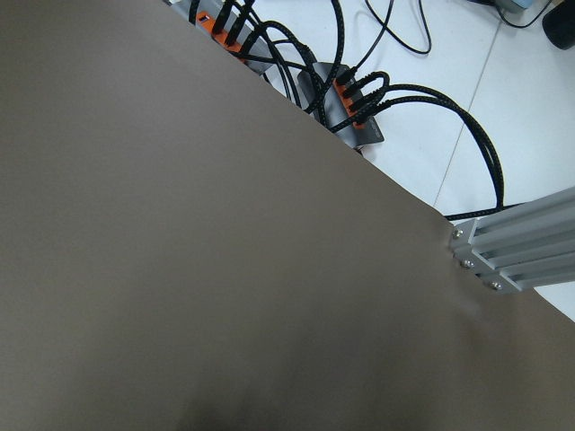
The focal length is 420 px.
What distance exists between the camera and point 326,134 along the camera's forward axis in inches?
13.16

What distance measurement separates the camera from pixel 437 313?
1.077 ft

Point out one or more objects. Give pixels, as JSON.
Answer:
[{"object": "cable hub", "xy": [346, 94]}]

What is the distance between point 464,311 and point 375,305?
86mm

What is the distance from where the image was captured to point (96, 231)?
0.242 metres

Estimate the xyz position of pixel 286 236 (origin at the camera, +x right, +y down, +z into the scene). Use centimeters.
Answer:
(-0.1, 1.3, 29.3)

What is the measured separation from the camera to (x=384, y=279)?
31.8 cm

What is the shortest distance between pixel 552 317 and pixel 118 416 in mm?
374

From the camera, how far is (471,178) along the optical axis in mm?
510

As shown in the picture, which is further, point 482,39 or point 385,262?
point 482,39

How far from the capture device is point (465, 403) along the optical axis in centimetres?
31.6

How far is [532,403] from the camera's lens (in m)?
0.345

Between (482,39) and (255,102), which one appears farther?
(482,39)

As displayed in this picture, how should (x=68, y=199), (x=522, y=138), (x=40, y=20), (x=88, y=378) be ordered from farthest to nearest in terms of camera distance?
1. (x=522, y=138)
2. (x=40, y=20)
3. (x=68, y=199)
4. (x=88, y=378)

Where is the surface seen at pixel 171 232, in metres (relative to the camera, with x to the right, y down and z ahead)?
(-0.073, 0.009, 0.260)

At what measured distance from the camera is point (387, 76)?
0.372 m

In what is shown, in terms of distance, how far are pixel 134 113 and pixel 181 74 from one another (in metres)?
0.048

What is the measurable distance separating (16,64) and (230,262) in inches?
6.96
